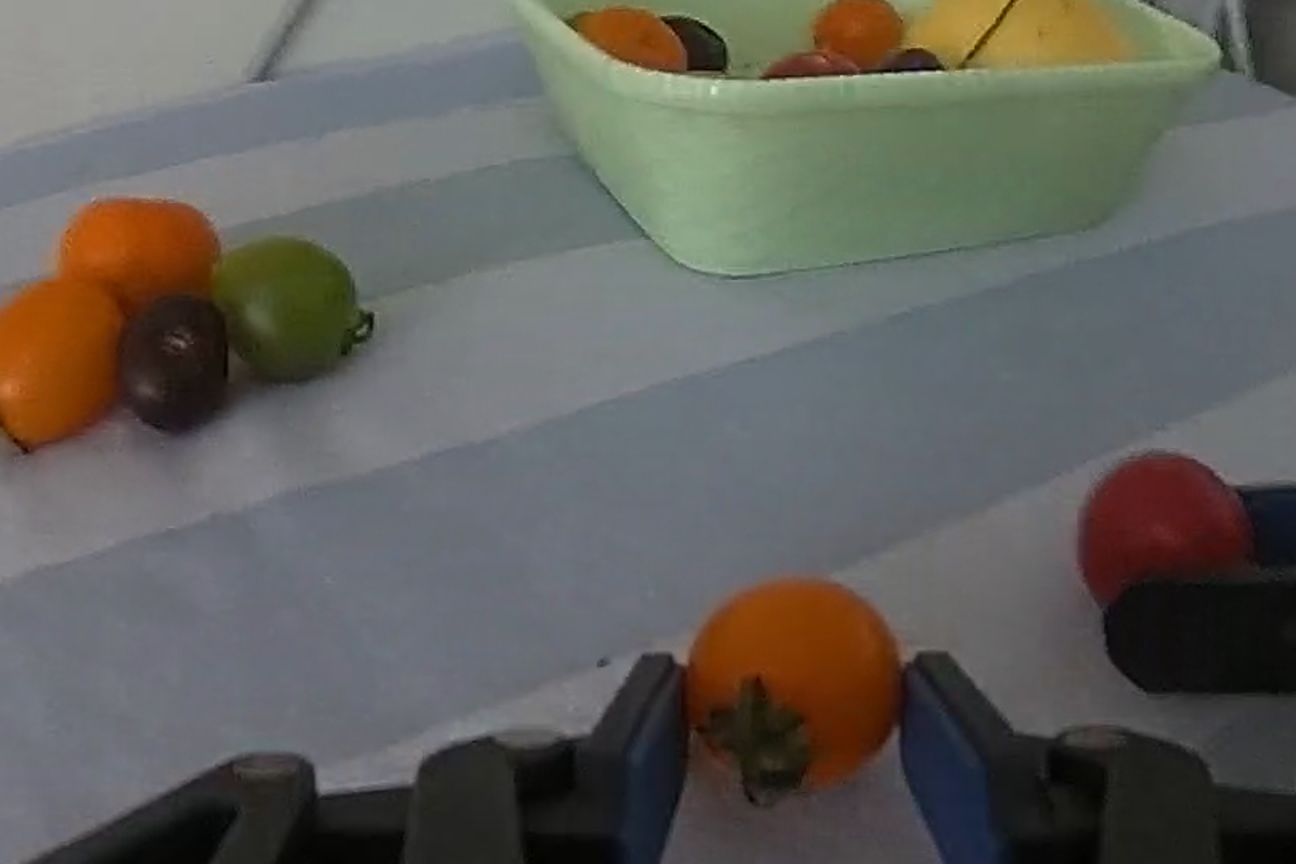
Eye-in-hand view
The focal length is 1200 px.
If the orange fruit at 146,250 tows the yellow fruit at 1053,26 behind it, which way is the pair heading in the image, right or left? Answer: left
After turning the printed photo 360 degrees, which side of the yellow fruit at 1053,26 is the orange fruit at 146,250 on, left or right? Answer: left
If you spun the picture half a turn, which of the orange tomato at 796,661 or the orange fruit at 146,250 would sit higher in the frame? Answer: the orange tomato
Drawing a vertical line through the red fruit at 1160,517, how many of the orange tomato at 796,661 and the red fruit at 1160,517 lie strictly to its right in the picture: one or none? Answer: none
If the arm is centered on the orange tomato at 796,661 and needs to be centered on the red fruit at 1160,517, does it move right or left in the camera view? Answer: right
